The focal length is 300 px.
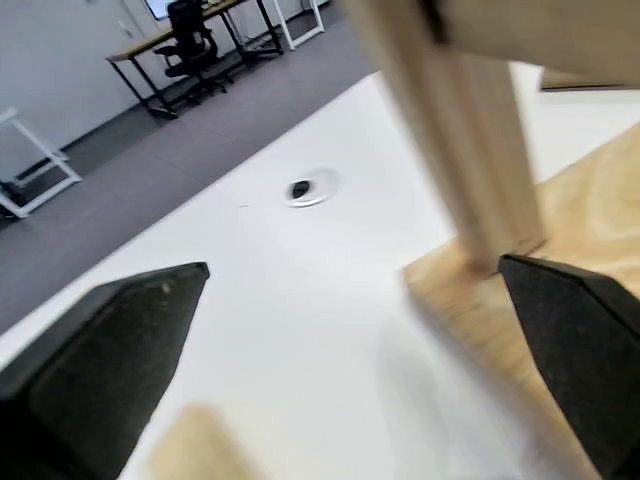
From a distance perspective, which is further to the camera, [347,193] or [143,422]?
[347,193]

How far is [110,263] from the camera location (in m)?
0.34

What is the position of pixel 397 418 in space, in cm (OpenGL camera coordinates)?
(3.4, -8.1, -15.1)

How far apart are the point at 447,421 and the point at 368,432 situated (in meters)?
0.04

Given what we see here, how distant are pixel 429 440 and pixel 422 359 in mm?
39

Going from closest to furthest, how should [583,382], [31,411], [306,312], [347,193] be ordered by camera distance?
[31,411]
[583,382]
[306,312]
[347,193]

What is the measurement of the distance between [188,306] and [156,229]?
12.55 inches

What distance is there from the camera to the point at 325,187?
1.014 ft

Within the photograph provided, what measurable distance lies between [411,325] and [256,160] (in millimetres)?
311

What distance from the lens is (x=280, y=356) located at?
0.20 meters

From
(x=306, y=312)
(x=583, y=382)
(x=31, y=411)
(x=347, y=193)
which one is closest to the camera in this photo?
(x=31, y=411)

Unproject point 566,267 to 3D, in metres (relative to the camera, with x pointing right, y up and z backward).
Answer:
(0.058, -0.003, -0.074)

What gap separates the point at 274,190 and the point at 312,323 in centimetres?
18.2

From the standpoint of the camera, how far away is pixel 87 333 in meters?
0.05

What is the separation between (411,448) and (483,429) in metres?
0.03

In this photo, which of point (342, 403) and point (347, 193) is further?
point (347, 193)

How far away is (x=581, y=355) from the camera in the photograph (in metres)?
0.07

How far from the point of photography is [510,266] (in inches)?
3.60

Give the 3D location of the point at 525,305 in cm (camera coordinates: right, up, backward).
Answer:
(5.5, -1.4, -8.5)

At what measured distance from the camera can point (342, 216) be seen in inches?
10.68

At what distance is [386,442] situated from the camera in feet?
0.48

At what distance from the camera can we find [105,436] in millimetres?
56

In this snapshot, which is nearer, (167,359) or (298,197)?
(167,359)
